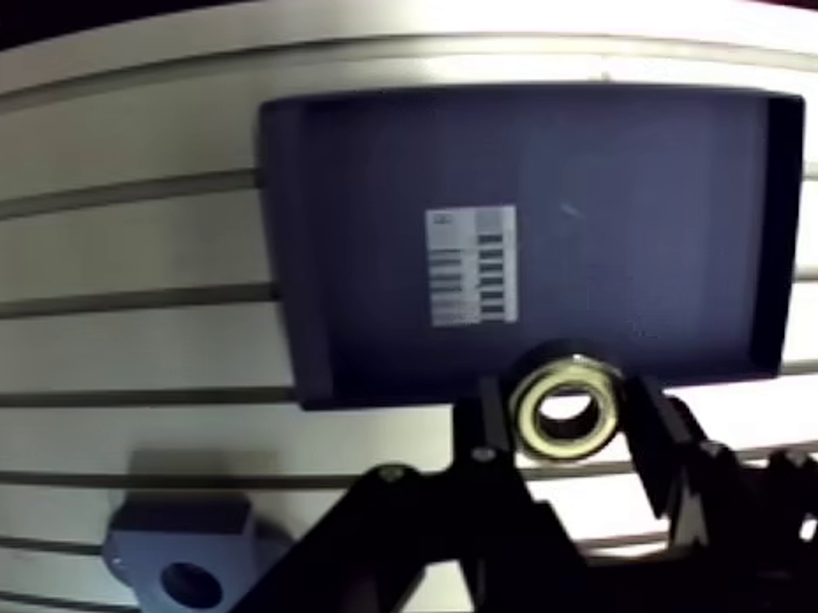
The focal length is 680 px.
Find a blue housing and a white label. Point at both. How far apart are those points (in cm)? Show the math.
Blue housing: at (182, 562), depth ≈ 32.0 cm
White label: at (469, 265), depth ≈ 27.6 cm
Gap in the image plane ≈ 20.8 cm
Depth gap = 32.0 - 27.6 = 4.4 cm
Total distance = sqrt(gap in the image plane^2 + depth gap^2) = sqrt(20.8^2 + 4.4^2) = 21.3 cm
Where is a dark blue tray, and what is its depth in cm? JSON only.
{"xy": [360, 212], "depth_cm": 26.6}
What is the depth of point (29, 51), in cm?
23.5
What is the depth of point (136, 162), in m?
0.26
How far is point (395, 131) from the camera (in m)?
0.25
